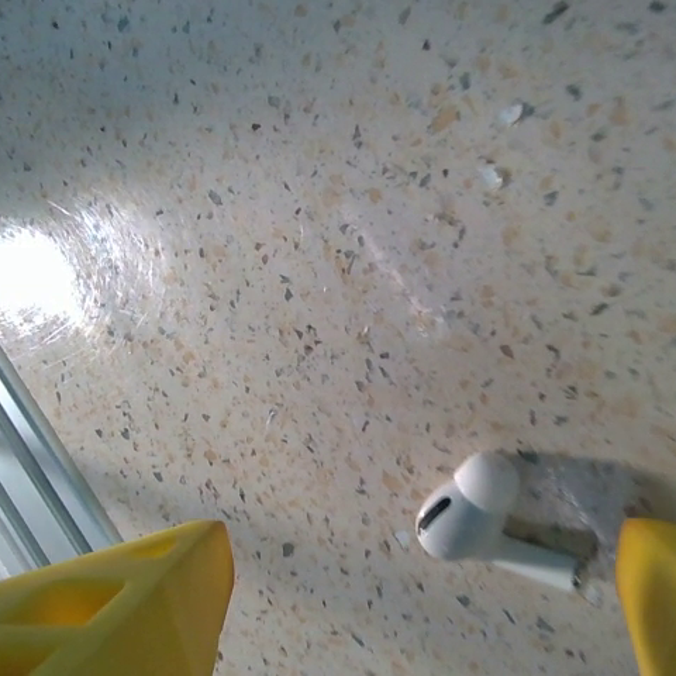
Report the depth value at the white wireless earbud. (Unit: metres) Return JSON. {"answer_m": 0.103}
